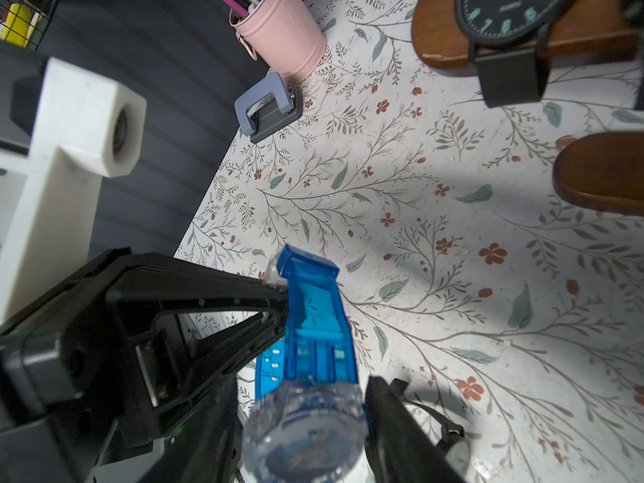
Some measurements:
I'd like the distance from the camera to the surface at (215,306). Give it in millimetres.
102 mm.
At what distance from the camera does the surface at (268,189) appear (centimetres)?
40.0 cm.
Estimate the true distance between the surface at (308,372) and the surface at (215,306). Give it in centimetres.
4.7 cm.
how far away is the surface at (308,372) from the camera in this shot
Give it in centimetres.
7.6 cm.
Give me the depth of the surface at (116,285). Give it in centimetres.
8.7 cm.
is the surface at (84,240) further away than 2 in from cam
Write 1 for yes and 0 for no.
1
